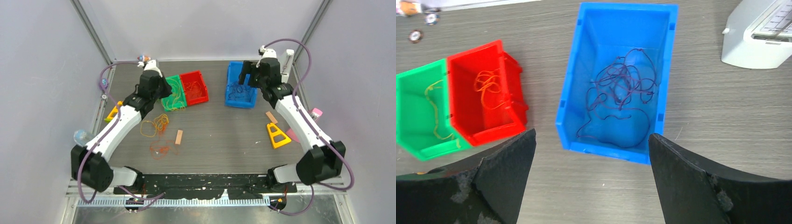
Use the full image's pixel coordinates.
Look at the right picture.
How far are the gripper fingertips from the blue bin at (571, 93) in inches? No need to be exact.
7in

Would you say the white scale at (761, 32) is less than 7in from the gripper's fingertips?
Nope

